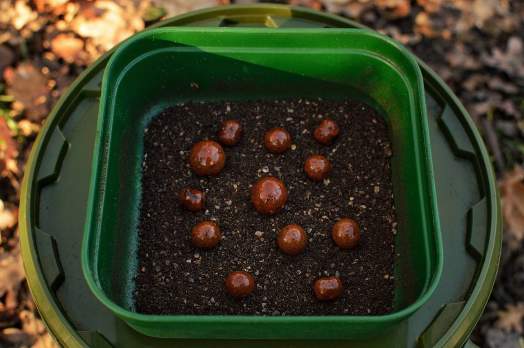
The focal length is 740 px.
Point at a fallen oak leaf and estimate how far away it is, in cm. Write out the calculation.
Pixel: (68, 48)
Edges: (52, 39), (86, 58)
Size in pixels = sqrt((86 - 52)^2 + (58 - 39)^2) = 39 px
Actual size: about 3.1 cm
Distance = focal length * actual size / size in pixels = 740 * 3.1 / 39 = 58.8 cm
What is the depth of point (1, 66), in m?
0.591
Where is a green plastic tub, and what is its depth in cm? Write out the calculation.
Pixel: (239, 80)
Edges: (95, 164), (428, 148)
Size in pixels = sqrt((428 - 95)^2 + (164 - 148)^2) = 333 px
Actual size: about 19.9 cm
Distance = focal length * actual size / size in pixels = 740 * 19.9 / 333 = 44.2 cm
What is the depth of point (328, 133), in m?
0.463
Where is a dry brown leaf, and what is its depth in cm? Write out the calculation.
Pixel: (28, 90)
Edges: (16, 66), (42, 119)
Size in pixels = sqrt((42 - 16)^2 + (119 - 66)^2) = 59 px
Actual size: about 4.6 cm
Distance = focal length * actual size / size in pixels = 740 * 4.6 / 59 = 57.7 cm
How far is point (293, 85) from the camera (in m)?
0.477
